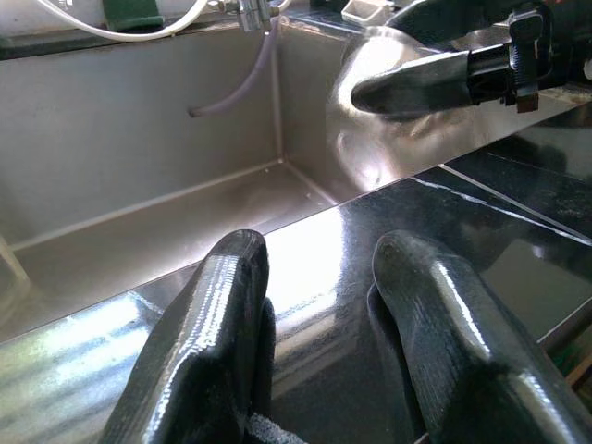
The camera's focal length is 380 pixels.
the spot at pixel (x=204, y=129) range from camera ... 54.7cm
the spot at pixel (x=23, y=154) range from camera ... 43.9cm
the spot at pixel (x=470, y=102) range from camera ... 17.5cm
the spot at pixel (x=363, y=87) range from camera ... 18.8cm
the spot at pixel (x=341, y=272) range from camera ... 11.6cm
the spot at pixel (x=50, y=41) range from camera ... 40.0cm
